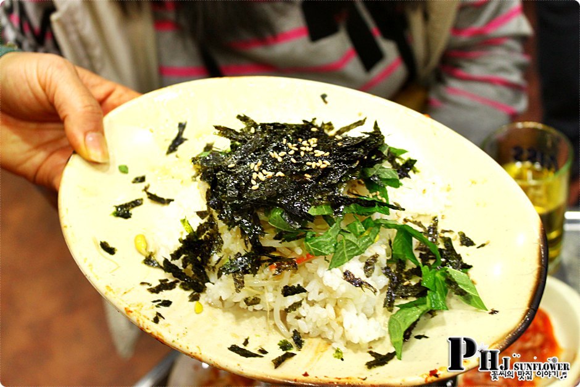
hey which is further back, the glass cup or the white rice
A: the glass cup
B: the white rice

A

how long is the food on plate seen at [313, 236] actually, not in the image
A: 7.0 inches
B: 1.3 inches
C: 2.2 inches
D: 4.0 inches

A

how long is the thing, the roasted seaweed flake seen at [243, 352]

0.7 inches

